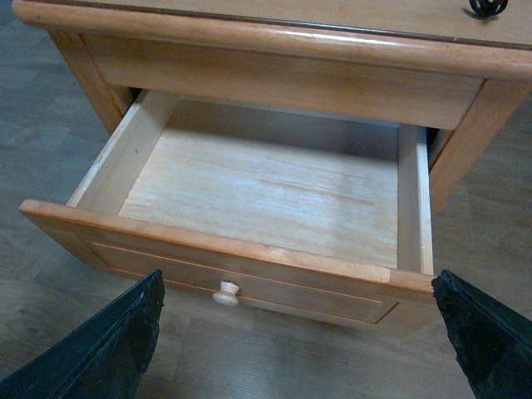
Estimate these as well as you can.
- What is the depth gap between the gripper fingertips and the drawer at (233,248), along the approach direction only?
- Around 5.0 inches
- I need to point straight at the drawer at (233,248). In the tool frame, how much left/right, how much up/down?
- 1.3 inches left; 3.5 inches down
